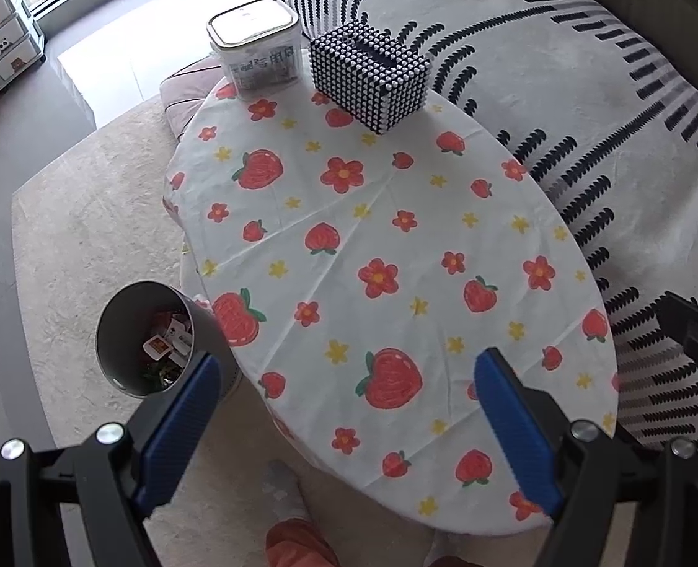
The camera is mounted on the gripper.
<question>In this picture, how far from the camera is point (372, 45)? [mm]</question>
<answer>approx. 538 mm</answer>
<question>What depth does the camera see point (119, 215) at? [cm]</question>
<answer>approx. 101.6 cm</answer>
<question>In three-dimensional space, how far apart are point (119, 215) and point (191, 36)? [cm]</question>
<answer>approx. 95.8 cm</answer>
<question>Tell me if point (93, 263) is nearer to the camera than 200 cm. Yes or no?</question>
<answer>yes</answer>
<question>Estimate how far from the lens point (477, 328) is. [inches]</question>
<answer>approx. 19.4 in</answer>
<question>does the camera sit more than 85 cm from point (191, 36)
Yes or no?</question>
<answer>yes</answer>
